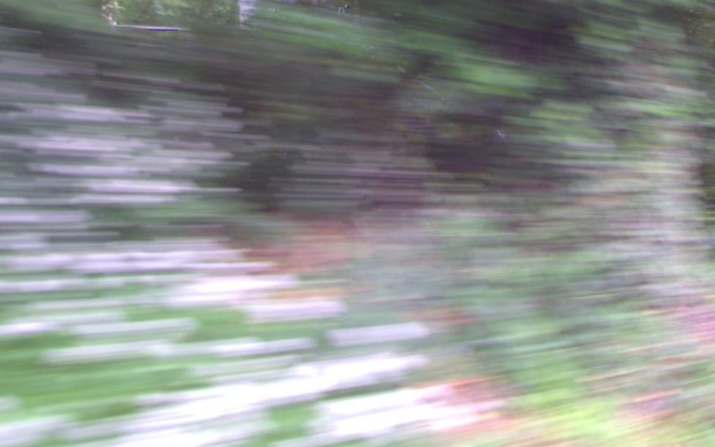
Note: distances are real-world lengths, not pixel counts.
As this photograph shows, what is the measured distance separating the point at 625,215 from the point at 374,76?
1.52 m

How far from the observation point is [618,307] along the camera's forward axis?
4.46 metres

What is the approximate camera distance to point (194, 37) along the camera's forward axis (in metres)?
4.28

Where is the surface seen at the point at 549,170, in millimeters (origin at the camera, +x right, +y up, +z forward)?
(1019, 273, 4766)

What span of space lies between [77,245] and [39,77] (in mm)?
973

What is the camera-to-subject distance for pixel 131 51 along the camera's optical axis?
179 inches

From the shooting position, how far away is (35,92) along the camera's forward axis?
3701 millimetres

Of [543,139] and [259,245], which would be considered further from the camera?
[259,245]

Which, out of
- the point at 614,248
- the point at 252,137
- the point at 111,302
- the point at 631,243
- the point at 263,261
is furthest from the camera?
the point at 252,137

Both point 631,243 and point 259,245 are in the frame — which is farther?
point 259,245

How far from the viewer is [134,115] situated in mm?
4367

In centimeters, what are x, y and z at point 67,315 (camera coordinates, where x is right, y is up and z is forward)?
(-104, -32, 337)

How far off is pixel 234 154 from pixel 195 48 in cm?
64

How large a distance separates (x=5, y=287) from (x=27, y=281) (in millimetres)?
363

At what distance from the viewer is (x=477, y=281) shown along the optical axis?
12.8 feet

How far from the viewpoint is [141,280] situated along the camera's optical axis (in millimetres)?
4066

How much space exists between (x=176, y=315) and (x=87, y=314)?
1.67 ft

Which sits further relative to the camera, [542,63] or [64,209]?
[542,63]

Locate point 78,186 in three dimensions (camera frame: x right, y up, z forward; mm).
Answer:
(-1172, 152, 3943)

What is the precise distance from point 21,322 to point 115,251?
848mm

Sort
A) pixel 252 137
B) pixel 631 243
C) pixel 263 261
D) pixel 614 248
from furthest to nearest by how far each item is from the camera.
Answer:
pixel 252 137 > pixel 263 261 > pixel 631 243 > pixel 614 248

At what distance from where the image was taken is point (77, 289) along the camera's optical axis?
3.77 m

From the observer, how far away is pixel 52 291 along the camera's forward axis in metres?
3.61
